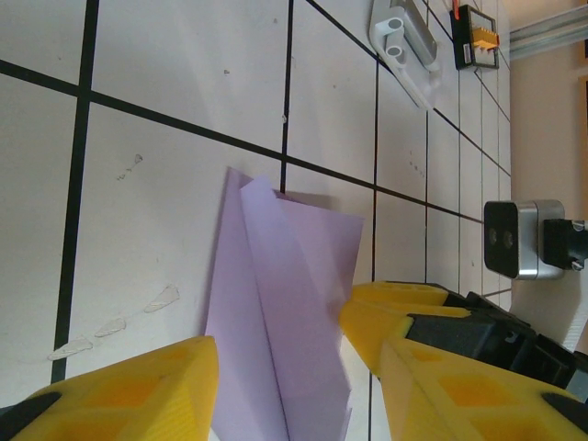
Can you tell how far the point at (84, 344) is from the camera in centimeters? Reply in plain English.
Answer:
The point at (84, 344) sits about 12.0 cm away.
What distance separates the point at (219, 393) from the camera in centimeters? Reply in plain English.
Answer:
Around 15.9 cm.
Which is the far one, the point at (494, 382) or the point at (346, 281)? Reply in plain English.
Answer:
The point at (346, 281) is the more distant one.
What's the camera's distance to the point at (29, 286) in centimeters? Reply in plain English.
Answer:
That's 10.9 cm.
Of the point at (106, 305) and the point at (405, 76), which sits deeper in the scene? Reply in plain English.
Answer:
I think the point at (405, 76).
